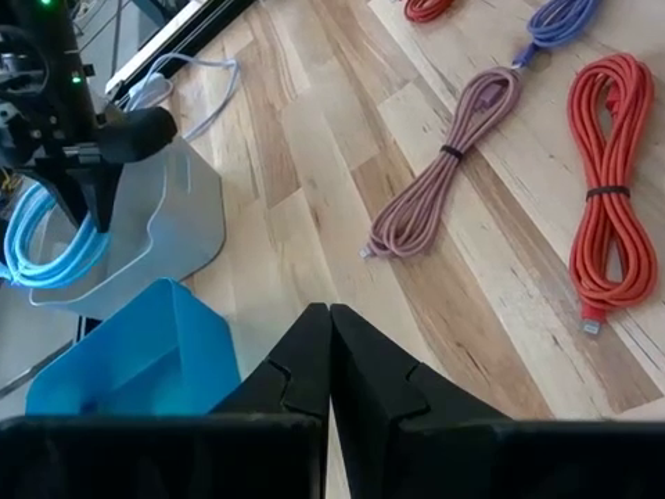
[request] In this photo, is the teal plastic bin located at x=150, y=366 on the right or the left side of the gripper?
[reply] left
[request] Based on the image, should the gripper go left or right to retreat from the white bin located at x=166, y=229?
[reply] right
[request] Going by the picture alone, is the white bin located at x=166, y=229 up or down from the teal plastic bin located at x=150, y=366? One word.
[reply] up
